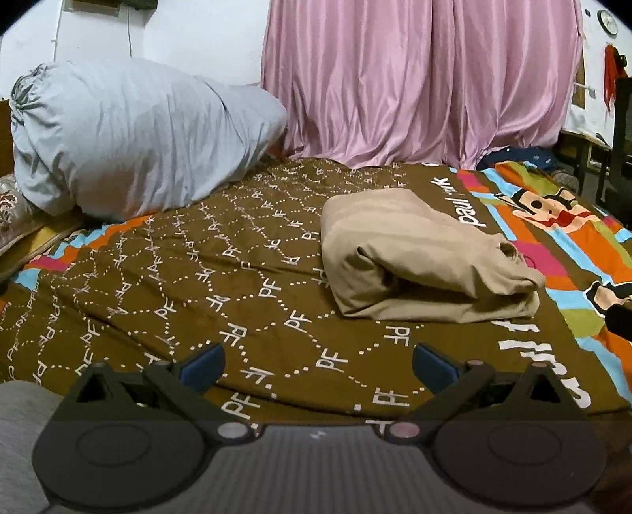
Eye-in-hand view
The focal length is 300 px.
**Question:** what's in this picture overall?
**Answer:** A gripper's view of a bed with a brown printed bedspread, a piece of beige cloth, a big pale grey-blue bundle and a pink curtain behind.

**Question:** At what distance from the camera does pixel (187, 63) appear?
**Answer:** That's 122 cm.

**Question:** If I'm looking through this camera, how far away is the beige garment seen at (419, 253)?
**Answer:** The camera is 27 cm from the beige garment seen at (419, 253).

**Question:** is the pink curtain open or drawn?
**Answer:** The pink curtain is drawn.

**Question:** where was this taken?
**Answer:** in a bedroom, over a bed

